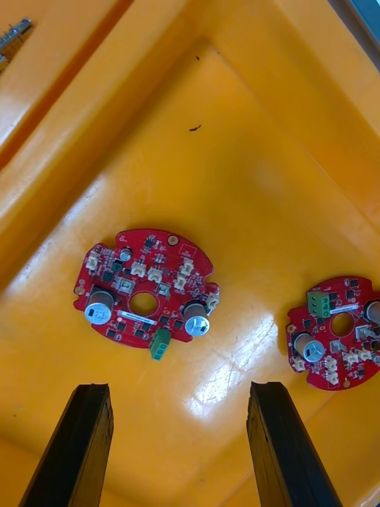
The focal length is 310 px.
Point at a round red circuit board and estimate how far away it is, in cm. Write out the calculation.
Pixel: (354, 358)
Edges: (333, 279), (333, 390)
Span in the image = 390 - 279 = 111 px
Physical span ≈ 8.8 cm
Depth = focal length · physical span / span in the image = 310 · 8.8 / 111 = 24.6 cm
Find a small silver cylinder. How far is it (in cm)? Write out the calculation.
Pixel: (99, 306)
Edges: (94, 324), (105, 292)
Span in the image = √((105 - 94)² + (324 - 292)²) = 34 px
Physical span ≈ 2.1 cm
Depth = focal length · physical span / span in the image = 310 · 2.1 / 34 = 19.1 cm
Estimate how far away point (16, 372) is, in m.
0.216
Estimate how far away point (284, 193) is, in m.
0.210
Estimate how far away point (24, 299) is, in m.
0.203
